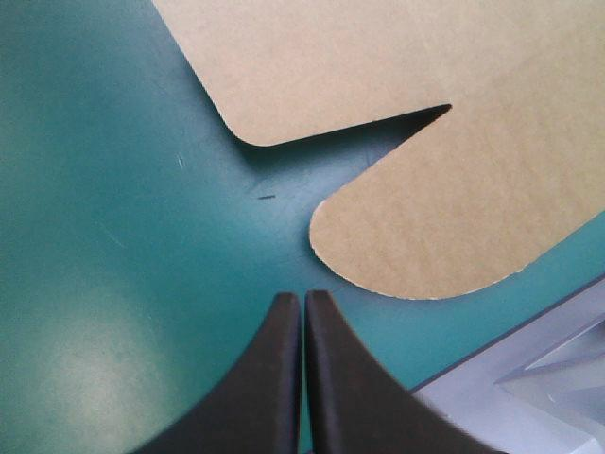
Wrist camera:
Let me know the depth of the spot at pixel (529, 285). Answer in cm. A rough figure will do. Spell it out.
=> Twenty-seven centimetres.
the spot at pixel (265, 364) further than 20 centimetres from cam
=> No.
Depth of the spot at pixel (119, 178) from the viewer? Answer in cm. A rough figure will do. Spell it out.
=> Twenty-six centimetres.
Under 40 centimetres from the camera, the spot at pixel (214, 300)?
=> Yes.
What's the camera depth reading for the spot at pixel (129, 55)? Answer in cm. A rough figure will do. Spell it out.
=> Twenty-seven centimetres.
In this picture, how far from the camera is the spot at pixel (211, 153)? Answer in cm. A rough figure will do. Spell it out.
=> Twenty-six centimetres.
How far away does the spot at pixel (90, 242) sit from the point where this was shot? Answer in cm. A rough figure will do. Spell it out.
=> Twenty-six centimetres.
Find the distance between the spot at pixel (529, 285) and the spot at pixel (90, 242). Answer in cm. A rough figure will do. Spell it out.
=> Twenty-five centimetres.
